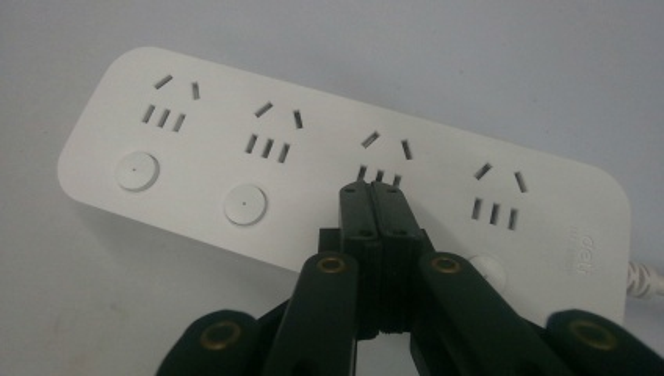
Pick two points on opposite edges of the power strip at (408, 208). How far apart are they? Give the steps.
Actual size: about 20.1 cm
Opposite edges: (80, 120), (627, 267)
Apparent size = sqrt((627 - 80)^2 + (267 - 120)^2) = 566 px
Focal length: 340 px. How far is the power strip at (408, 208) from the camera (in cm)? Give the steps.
Distance from the camera = focal length * actual size / apparent size = 340 * 20.1 / 566 = 12.1 cm
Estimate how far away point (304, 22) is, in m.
0.177
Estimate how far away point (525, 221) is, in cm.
11.6
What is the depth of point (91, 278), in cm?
14.3
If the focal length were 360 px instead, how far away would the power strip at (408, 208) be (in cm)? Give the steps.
Distance from the camera = focal length * actual size / apparent size = 360 * 20.1 / 566 = 12.8 cm
